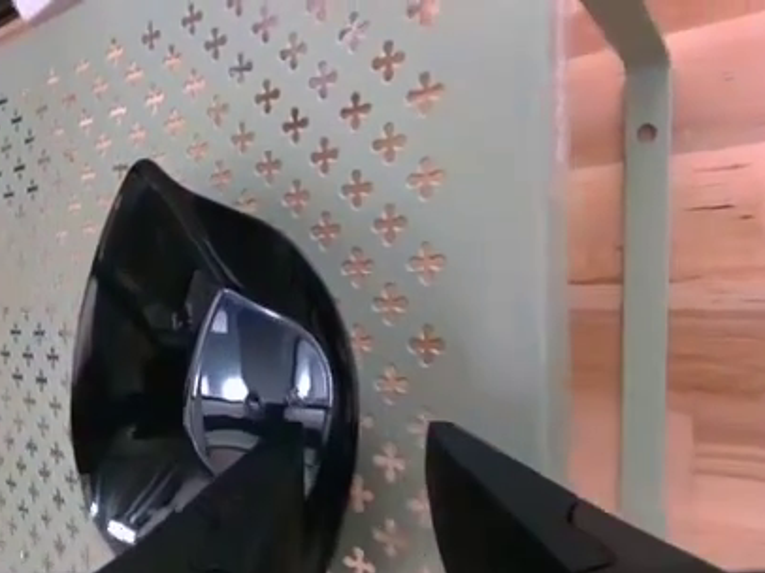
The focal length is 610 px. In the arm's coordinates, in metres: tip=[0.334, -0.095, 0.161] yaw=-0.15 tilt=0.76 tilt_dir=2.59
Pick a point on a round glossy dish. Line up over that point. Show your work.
Round glossy dish: pixel (210, 406)
Going straight down, the gripper lands at: (624, 361)
Offset right in the image ≈ -0.024 m
Offset up in the image ≈ 0.006 m, ignoring height (the point only appears below the landing spot because of the viewpoint)
Image right, in the arm's axes = (cos(yaw), sin(yaw)) = (cos(-0.15), sin(-0.15)) = (0.989, -0.149)
Image up, in the arm's axes = (-sin(yaw), cos(yaw)) = (0.149, 0.989)
Move = offset right · image right + offset up · image up = -0.024 · (0.989, -0.149) + 0.006 · (0.149, 0.989) = (-0.023, 0.010) m
Goal = tip + move = (0.334, -0.095) + (-0.023, 0.010) = (0.311, -0.085) m
Distance to move = √((-0.023)² + 0.010²) = 0.025 m
Lined up before the move (within 0.02 m)? 0.025 ≥ 0.02, so no
